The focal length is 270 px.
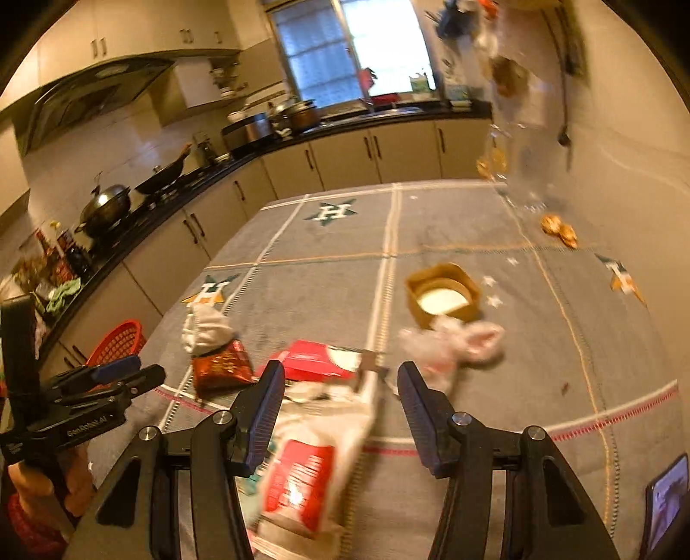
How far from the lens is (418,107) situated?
4.465 ft

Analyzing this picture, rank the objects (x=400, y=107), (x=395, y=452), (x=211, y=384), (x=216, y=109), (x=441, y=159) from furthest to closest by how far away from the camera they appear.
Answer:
(x=216, y=109) > (x=400, y=107) > (x=441, y=159) > (x=211, y=384) > (x=395, y=452)

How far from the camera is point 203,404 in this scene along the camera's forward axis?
23.1 centimetres

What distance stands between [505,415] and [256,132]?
1822mm

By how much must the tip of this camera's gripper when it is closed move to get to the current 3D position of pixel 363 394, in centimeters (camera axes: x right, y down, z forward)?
(1.5, 2.9, 4.1)

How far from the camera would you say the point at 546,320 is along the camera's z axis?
205 mm

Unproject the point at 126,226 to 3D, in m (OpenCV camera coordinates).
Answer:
(-0.992, -0.330, 0.900)

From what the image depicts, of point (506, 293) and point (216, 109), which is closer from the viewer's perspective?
point (506, 293)

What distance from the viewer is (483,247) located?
30.9 centimetres

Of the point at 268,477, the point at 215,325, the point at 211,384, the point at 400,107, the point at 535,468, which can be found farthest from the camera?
the point at 400,107

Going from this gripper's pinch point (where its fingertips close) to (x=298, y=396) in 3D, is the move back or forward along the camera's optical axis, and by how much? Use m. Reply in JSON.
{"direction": "forward", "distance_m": 0.046}

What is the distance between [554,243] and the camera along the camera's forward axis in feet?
0.908

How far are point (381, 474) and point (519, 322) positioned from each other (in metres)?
0.187

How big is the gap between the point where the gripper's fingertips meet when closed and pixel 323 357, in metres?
0.057

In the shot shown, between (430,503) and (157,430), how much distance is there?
166mm

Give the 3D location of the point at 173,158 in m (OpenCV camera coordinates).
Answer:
(-1.145, -0.955, 1.365)

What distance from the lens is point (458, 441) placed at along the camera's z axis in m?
0.066

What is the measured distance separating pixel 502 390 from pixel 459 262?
0.563 feet

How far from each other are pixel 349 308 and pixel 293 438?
16.2 cm

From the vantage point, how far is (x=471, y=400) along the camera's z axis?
0.178 metres

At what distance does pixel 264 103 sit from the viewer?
165.2 centimetres

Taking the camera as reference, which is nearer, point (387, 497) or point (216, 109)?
point (387, 497)

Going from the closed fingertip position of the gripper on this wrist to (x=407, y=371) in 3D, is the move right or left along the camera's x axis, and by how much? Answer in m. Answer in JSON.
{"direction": "right", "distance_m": 0.028}

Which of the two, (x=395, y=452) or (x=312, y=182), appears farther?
(x=312, y=182)

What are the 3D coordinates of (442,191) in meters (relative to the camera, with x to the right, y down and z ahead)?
(0.201, -0.208, 0.461)

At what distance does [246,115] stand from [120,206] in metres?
1.064

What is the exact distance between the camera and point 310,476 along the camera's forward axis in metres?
0.130
